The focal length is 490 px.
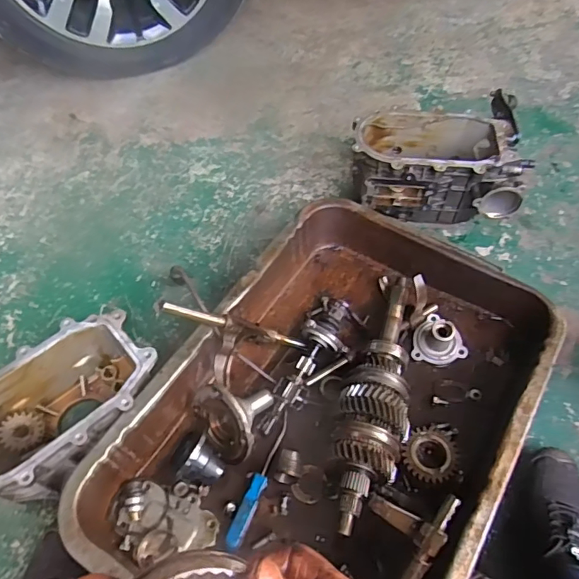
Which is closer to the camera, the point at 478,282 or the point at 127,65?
the point at 478,282

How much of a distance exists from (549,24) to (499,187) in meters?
0.77

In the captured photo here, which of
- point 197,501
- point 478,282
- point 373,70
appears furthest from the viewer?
point 373,70

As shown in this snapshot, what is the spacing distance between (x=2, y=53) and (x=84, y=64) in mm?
330

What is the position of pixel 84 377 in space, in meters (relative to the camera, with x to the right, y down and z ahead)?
(-0.311, 0.133, 0.745)

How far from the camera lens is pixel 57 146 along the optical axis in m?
1.07

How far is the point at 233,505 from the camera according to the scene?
0.64 metres

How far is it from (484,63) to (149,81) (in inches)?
31.97

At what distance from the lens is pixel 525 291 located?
2.337ft

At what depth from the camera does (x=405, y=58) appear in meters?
1.22

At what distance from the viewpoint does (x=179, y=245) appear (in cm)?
91.8

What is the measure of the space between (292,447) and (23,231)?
669mm

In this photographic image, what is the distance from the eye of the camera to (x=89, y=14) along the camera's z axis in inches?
41.94

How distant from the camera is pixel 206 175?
3.329ft

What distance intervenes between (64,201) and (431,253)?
0.71m

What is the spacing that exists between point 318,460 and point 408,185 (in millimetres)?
476

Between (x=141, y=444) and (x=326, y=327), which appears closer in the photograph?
(x=141, y=444)

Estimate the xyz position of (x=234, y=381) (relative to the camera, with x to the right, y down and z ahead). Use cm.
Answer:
(-8.4, 14.2, 75.9)

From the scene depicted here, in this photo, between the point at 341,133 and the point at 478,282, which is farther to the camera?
the point at 341,133

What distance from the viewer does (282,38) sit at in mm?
1307

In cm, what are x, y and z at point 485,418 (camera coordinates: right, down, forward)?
(28.1, 18.5, 70.5)

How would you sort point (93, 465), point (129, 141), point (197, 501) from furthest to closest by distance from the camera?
1. point (129, 141)
2. point (197, 501)
3. point (93, 465)

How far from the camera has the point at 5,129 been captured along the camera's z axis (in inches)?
44.07
